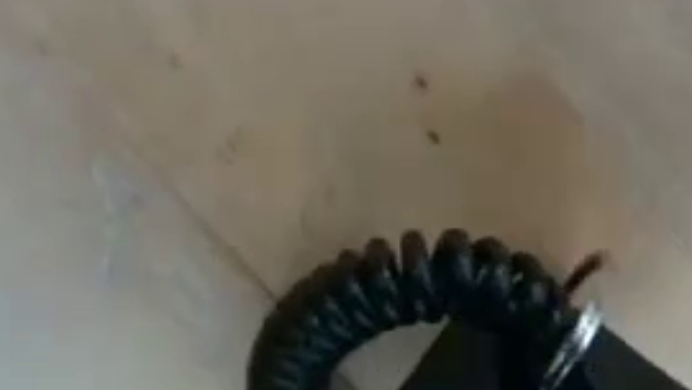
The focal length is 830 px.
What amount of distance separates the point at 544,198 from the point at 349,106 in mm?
23

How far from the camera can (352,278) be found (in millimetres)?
91

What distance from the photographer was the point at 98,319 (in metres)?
0.097

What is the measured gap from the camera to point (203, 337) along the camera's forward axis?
3.82 inches

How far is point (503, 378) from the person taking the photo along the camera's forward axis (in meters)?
0.090

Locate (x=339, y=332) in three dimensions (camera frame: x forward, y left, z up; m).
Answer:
(0.093, 0.000, -0.015)

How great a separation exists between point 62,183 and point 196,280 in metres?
0.017

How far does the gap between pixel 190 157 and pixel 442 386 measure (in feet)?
0.116

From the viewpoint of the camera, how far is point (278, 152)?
0.293 ft

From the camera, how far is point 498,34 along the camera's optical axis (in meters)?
0.083

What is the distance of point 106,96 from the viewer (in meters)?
0.089

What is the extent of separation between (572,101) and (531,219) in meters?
0.014

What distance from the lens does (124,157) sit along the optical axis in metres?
0.091

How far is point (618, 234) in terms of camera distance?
0.089 m

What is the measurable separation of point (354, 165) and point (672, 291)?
0.039m

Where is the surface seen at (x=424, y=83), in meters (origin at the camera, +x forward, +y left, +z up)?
(0.086, -0.008, 0.011)

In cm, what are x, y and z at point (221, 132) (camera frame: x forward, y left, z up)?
(8.9, 1.3, 0.6)

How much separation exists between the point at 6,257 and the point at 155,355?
0.75 inches
